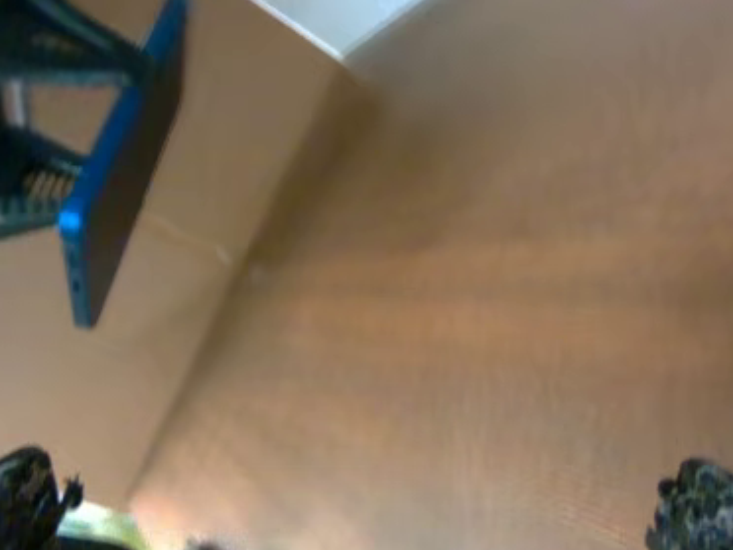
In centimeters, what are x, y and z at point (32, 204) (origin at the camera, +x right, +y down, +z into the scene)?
(-15.4, -3.3, 29.3)

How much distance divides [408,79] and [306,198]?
0.227 m

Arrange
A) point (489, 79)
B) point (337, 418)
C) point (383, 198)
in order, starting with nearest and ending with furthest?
point (337, 418), point (489, 79), point (383, 198)

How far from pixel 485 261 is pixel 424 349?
0.079 metres

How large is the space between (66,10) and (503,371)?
29.9 centimetres

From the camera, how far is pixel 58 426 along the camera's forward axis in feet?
2.945

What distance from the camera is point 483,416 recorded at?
0.390 m

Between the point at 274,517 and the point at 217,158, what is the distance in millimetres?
616

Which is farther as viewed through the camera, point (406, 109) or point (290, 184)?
point (290, 184)

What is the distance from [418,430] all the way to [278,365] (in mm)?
292

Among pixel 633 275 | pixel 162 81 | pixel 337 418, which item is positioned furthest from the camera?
pixel 337 418

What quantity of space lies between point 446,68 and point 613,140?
33.3 cm

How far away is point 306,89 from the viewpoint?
1.069 meters

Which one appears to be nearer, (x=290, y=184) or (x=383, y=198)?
(x=383, y=198)

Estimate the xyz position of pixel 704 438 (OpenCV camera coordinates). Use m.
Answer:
(0.143, 0.069, 0.271)

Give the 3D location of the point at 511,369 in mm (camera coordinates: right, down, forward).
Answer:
(88, 57, 390)

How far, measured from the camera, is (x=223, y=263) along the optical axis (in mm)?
1003

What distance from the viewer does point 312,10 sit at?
3.334 feet

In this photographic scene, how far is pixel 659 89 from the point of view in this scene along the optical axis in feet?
1.294

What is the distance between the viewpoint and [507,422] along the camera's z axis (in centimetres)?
37.2

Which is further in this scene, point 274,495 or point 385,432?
point 274,495

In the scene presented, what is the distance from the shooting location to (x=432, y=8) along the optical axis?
0.834m

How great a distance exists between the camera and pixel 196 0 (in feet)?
3.264
